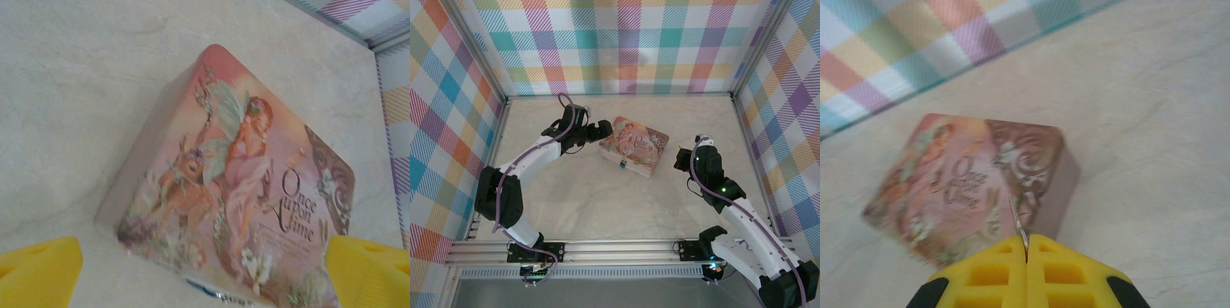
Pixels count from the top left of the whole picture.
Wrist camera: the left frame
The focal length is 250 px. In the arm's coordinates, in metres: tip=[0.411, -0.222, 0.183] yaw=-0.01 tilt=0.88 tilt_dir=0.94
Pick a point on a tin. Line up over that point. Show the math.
Tin: pixel (243, 186)
Where the gripper would land: (133, 236)
Offset right in the image: about 0.091 m
Offset up in the image: about 0.035 m
Image right, in the arm's axes = (cos(yaw), sin(yaw)) = (cos(-0.01), sin(-0.01)) = (1.000, -0.010)
Image up, in the arm's axes = (-sin(yaw), cos(yaw)) = (0.010, 1.000)
Move = offset right * image right + offset up * image up = 0.091 * (1.000, -0.010) + 0.035 * (0.010, 1.000) = (0.091, 0.034) m
Goal = tip + move = (0.411, -0.222) + (0.091, 0.034) = (0.502, -0.188) m
Length of the move = sqrt(0.091^2 + 0.034^2) = 0.097 m
Already lined up (within 0.02 m)? 0.097 >= 0.02, so no
